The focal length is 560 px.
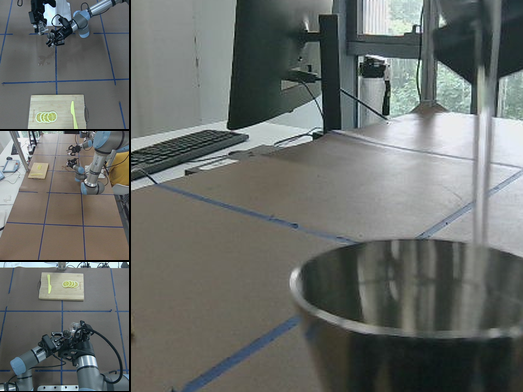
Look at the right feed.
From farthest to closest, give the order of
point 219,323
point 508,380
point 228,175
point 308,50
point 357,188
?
point 308,50 > point 228,175 > point 357,188 > point 219,323 > point 508,380

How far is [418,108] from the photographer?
4.443ft

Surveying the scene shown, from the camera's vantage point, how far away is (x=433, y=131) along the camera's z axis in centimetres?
115.0

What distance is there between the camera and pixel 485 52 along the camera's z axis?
0.423 feet

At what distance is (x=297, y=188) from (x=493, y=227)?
282mm

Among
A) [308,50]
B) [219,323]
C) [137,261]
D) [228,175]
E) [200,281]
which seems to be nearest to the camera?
[219,323]

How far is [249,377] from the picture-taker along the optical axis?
390mm

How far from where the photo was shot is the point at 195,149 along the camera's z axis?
4.458 feet

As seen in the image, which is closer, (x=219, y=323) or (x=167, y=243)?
(x=219, y=323)

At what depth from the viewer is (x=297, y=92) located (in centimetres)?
122.3

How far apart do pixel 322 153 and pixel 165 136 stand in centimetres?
73.0

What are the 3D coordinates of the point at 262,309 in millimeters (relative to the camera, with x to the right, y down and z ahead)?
(-53, 94, 475)

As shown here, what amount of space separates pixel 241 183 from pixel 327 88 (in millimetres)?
451

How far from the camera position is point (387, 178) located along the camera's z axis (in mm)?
830

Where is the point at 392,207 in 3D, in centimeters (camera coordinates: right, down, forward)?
(8.3, 1.5, 71.0)

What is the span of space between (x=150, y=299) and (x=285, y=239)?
0.163 m

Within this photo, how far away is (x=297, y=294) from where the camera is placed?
0.215m

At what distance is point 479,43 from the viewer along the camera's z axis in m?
0.128

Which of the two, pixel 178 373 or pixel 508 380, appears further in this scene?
pixel 178 373

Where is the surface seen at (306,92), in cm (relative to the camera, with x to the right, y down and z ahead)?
(-4.8, -23.5, 127.6)

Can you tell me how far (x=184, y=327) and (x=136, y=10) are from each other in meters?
2.303

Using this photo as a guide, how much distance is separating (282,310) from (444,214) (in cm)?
28.8

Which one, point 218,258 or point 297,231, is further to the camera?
point 297,231
